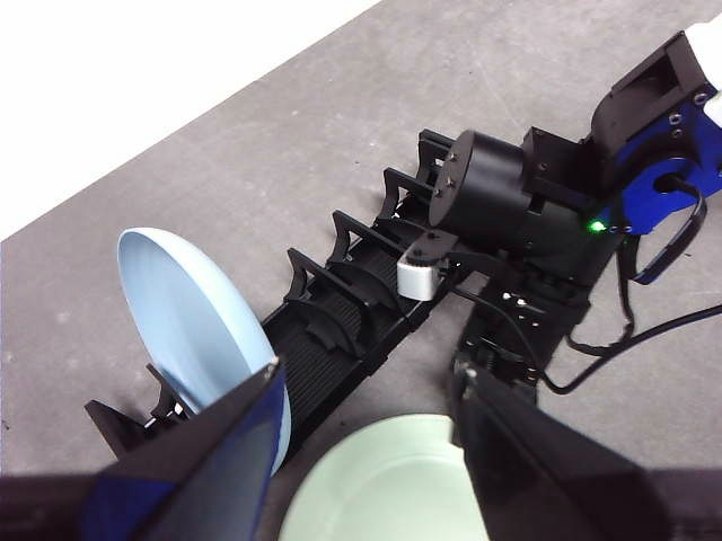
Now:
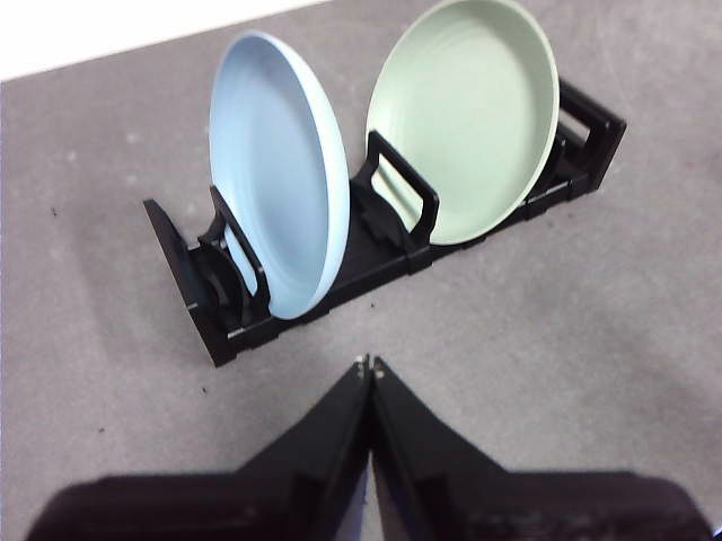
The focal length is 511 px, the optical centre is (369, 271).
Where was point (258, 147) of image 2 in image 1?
[182, 311]
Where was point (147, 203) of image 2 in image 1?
[89, 407]
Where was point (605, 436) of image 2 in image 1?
hidden
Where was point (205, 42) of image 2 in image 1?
[109, 188]
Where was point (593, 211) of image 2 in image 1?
hidden
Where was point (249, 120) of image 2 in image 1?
[165, 290]
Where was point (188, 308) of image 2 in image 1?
hidden
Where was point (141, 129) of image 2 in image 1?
[69, 303]
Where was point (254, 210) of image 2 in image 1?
[198, 368]
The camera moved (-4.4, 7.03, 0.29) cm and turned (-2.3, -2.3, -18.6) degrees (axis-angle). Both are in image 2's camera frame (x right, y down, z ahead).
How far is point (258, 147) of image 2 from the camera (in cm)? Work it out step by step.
Match in image 1: (182, 311)
Lens distortion: small
Without the rotation = (182, 311) rotated by (2.3, 2.3, 18.6) degrees = (205, 233)
Shift in y = 233 − 147 = 86 px
Pixels from centre = 233 − 271 = -38 px
Depth = (focal length × move down − pixels from centre × move ahead) ÷ shift = (511 × 7.03 − (-38) × 0.29) ÷ 86 = (3592.33 − (-11.02)) ÷ 86 = 3603.35 ÷ 86 = 41.9 cm
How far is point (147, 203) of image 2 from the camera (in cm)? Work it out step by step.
Match in image 1: (89, 407)
Lens distortion: small
Without the rotation = (89, 407) rotated by (2.3, 2.3, 18.6) degrees = (92, 293)
Shift in y = 293 − 203 = 90 px
Pixels from centre = 293 − 271 = 22 px
Depth = (focal length × move down − pixels from centre × move ahead) ÷ shift = (511 × 7.03 − 22 × 0.29) ÷ 90 = (3592.33 − 6.38) ÷ 90 = 3585.95 ÷ 90 = 39.8 cm
